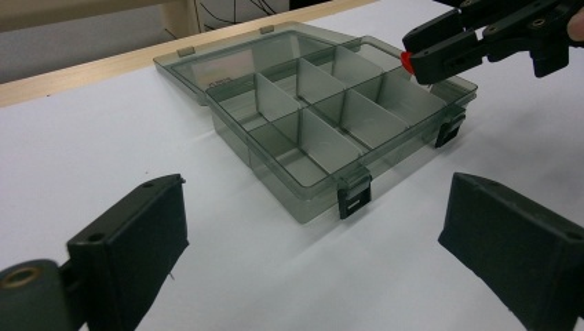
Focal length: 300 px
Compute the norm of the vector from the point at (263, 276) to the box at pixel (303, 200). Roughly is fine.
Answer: Looks like 5 cm.
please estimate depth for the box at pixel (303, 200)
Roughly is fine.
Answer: Somewhere near 18 cm.
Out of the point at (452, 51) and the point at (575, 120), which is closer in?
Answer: Should be the point at (452, 51).
